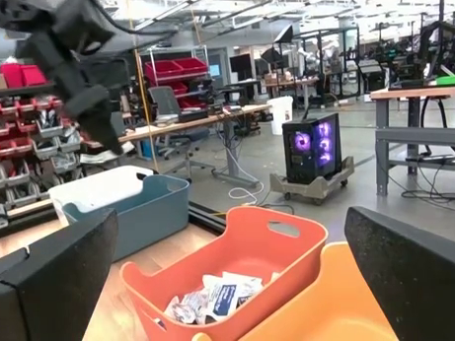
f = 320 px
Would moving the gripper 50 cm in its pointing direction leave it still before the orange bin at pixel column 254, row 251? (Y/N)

N

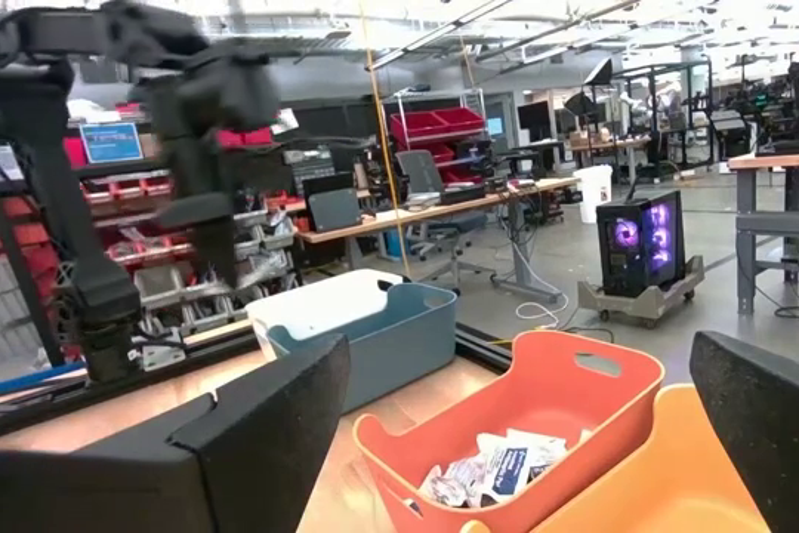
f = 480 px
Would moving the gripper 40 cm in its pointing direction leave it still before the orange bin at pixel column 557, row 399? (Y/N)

N

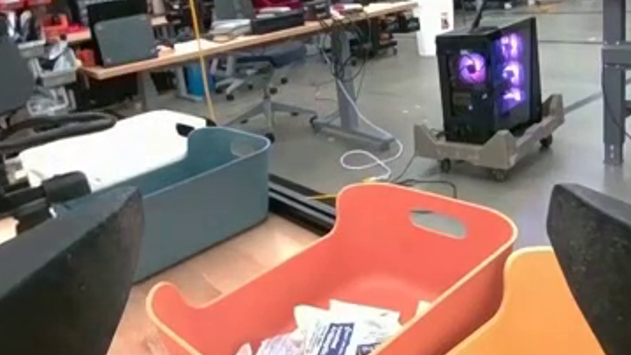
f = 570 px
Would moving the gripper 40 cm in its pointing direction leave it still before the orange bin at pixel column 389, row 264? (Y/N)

N

